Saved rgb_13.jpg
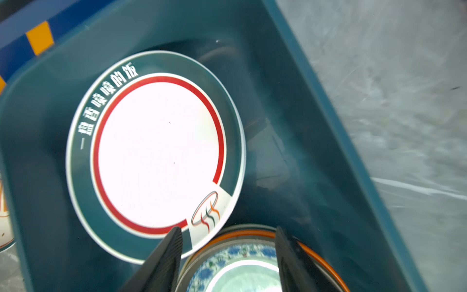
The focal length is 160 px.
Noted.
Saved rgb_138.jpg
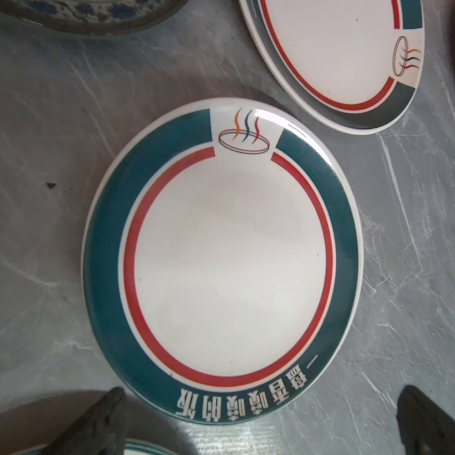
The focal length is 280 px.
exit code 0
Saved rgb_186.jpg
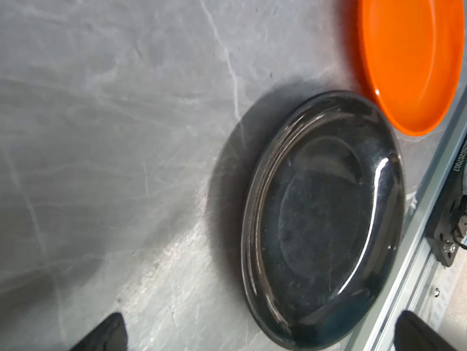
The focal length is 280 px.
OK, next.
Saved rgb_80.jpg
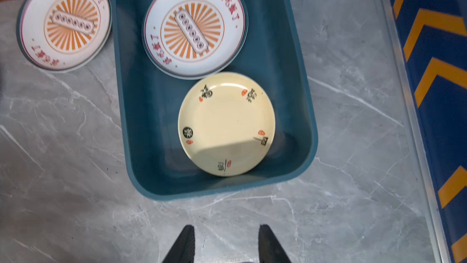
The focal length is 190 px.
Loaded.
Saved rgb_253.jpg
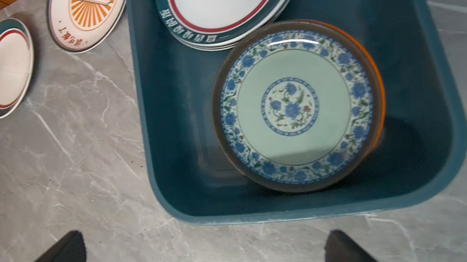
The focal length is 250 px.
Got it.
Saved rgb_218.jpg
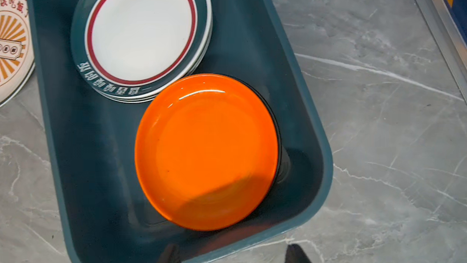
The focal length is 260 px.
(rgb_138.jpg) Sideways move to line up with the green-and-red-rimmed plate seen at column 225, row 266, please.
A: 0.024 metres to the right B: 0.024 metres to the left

B

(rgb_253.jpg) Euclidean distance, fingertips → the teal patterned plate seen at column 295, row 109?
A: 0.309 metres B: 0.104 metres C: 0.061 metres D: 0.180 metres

D

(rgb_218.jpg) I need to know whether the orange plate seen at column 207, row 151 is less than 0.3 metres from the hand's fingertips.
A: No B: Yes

B

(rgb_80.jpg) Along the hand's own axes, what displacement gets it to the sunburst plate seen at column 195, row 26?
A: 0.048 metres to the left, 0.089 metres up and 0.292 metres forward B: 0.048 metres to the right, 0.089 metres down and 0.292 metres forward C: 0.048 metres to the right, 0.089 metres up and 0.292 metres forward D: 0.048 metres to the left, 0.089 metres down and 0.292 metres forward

A

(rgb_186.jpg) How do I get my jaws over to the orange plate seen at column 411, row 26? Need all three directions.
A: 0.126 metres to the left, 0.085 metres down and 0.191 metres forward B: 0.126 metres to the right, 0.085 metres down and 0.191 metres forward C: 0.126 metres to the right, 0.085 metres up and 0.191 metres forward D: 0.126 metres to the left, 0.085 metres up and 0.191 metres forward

C

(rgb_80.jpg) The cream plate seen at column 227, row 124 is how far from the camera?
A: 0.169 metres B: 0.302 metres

B

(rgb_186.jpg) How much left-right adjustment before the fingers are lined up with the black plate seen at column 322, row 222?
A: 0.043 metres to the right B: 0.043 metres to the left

A

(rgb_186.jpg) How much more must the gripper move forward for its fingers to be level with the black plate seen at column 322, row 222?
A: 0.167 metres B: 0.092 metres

B

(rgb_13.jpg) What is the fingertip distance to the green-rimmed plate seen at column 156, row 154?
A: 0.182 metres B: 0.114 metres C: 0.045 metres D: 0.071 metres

B

